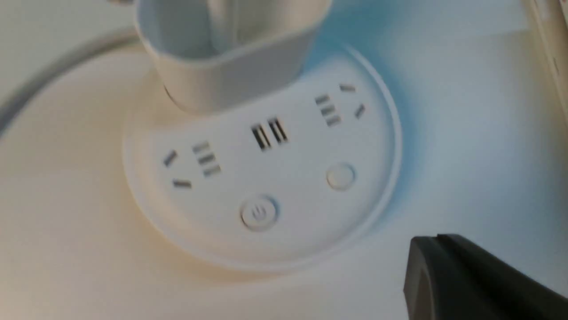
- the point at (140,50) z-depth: 9 inches
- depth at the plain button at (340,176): 7 inches
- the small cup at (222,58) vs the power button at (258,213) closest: the small cup
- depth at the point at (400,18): 9 inches
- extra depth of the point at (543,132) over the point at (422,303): 5 inches
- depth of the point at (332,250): 7 inches
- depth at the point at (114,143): 8 inches
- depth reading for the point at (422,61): 9 inches
